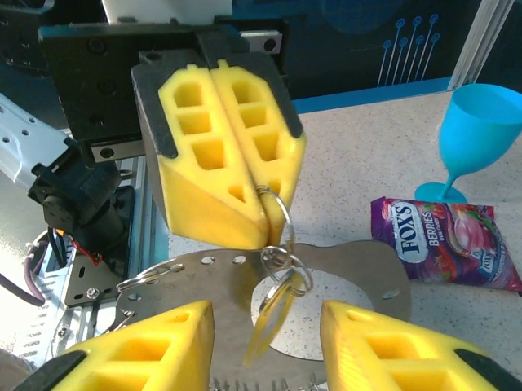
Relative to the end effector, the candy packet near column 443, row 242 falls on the right.
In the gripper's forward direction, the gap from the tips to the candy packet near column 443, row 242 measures 26 cm.
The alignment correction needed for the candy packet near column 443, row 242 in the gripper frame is 22 cm to the right and 15 cm down.
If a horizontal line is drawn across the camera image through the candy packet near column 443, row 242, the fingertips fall below it.
